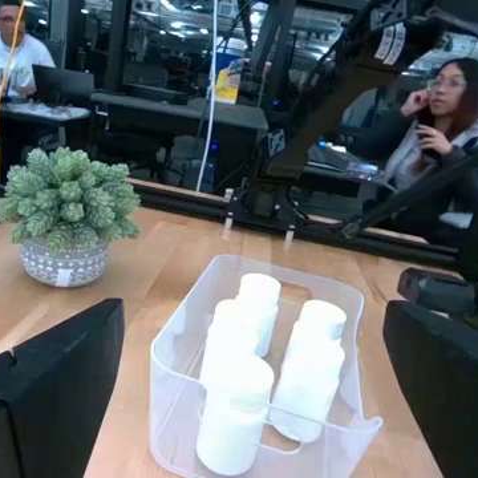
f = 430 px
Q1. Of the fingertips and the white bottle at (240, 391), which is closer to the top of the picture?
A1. The fingertips are nearer the top of the picture than the white bottle at (240, 391).

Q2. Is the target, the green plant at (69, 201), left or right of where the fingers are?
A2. Relative to my fingers, the green plant at (69, 201) is on my left.

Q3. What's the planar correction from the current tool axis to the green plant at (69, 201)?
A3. To line the gripper up with the green plant at (69, 201) in its own frame, it should move 13.8 cm to the left and 4.8 cm down.

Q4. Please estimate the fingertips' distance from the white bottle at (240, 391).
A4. From the fingertips, the distance to the white bottle at (240, 391) comes to 15.5 cm.

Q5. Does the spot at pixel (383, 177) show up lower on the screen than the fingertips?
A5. No.

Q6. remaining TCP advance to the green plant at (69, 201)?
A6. Measured along the approach axis, the fingertips are short of the green plant at (69, 201) by 30.5 cm.

